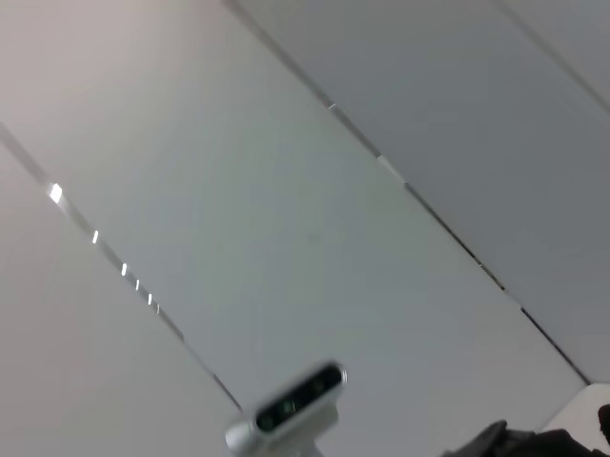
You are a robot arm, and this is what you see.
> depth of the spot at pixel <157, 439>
77.2 cm or so.
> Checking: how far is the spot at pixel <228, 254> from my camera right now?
Its depth is about 83.0 cm.
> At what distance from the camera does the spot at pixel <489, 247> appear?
I'd say 79.8 cm.
